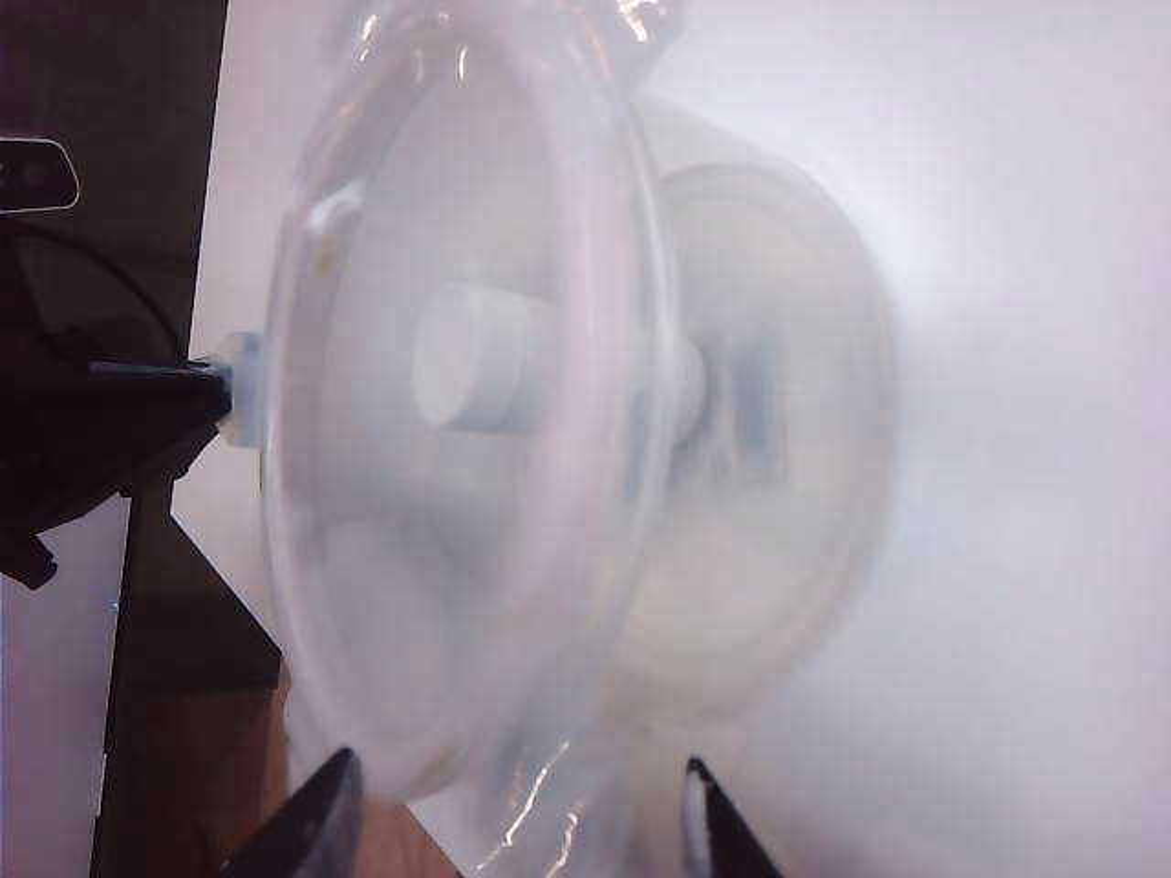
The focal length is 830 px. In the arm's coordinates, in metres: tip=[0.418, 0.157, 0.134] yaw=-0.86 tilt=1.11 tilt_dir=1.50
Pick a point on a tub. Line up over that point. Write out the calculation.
Tub: at (769, 441)
Spot straight below the gripper: (1000, 691)
Error right in the image ≈ -0.054 m
Error up in the image ≈ 0.051 m
Image right, in the arm's axes = (cos(yaw), sin(yaw)) = (cos(-0.86), sin(-0.86)) = (0.652, -0.758)
Image up, in the arm's axes = (-sin(yaw), cos(yaw)) = (0.758, 0.652)
Move = error right × image right + error up × image up = -0.054 × (0.652, -0.758) + 0.051 × (0.758, 0.652) = (0.003, 0.074) m
Goal = tip + move = (0.418, 0.157) + (0.003, 0.074) = (0.421, 0.231) m
Distance to move = √(0.003² + 0.074²) = 0.074 m
Lined up before moving (within 0.02 m)? 0.074 ≥ 0.02, so no
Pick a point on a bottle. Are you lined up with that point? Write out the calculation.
Bottle: at (588, 374)
Spot straight below the gripper: (1000, 691)
Error right in the image ≈ -0.017 m
Error up in the image ≈ 0.050 m
Image right, in the arm's axes = (cos(yaw), sin(yaw)) = (cos(-0.86), sin(-0.86)) = (0.652, -0.758)
Image up, in the arm's axes = (-sin(yaw), cos(yaw)) = (0.758, 0.652)
Move = error right × image right + error up × image up = -0.017 × (0.652, -0.758) + 0.050 × (0.758, 0.652) = (0.027, 0.045) m
Goal = tip + move = (0.418, 0.157) + (0.027, 0.045) = (0.445, 0.202) m
Distance to move = √(0.027² + 0.045²) = 0.052 m
Lined up (within 0.02 m)? 0.052 ≥ 0.02, so no
